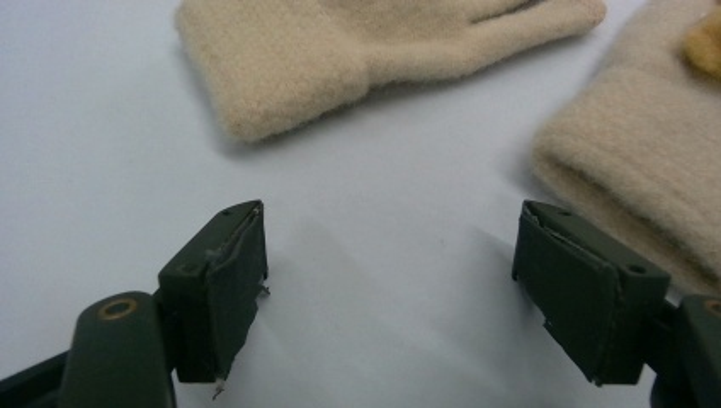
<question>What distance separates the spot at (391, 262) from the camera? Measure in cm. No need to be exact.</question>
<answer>11</answer>
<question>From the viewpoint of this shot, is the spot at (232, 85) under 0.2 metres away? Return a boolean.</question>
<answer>true</answer>
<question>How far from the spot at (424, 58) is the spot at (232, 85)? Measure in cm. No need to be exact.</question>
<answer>7</answer>
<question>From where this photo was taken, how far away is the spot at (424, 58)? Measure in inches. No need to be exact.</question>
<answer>5</answer>
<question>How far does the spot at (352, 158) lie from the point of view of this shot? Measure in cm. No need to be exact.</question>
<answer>13</answer>
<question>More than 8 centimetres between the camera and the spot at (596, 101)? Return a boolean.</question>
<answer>true</answer>
